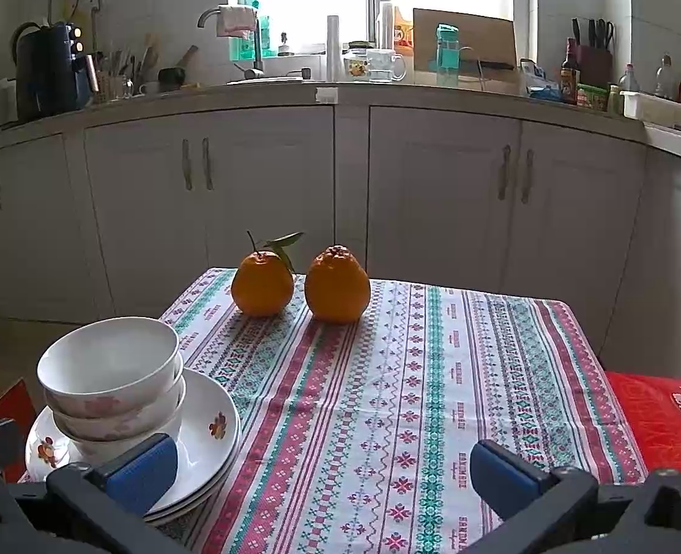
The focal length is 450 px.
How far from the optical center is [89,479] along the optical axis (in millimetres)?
84

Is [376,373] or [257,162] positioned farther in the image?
[257,162]

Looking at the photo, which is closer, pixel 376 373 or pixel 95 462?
pixel 95 462

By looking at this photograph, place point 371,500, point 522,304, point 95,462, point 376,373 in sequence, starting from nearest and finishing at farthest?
point 95,462
point 371,500
point 376,373
point 522,304

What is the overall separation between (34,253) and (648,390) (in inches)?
67.24

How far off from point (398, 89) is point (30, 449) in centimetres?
101.9

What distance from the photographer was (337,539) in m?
0.28

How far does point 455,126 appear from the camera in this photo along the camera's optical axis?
106.4 centimetres

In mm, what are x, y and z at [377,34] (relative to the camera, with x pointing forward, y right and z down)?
(1425, 131, -849)

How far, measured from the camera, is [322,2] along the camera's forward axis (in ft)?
4.88

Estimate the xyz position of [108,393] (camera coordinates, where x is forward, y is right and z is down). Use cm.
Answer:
(25.3, -14.6, 7.0)

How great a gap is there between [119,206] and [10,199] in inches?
18.66

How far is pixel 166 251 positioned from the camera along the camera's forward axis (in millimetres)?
1292

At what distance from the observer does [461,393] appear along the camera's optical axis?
1.441 ft

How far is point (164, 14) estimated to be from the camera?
56.29 inches

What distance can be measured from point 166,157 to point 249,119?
0.26 meters

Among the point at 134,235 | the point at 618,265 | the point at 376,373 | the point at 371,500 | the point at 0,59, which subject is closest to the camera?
the point at 371,500

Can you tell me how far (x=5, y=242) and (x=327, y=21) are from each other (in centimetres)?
136.3

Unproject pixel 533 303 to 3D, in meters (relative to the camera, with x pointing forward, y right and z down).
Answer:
(0.627, 0.284, 0.033)

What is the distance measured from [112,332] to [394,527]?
26.8 centimetres

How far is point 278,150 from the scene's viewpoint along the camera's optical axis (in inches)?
44.95

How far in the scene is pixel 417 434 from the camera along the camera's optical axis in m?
0.39

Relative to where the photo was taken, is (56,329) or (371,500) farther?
(56,329)
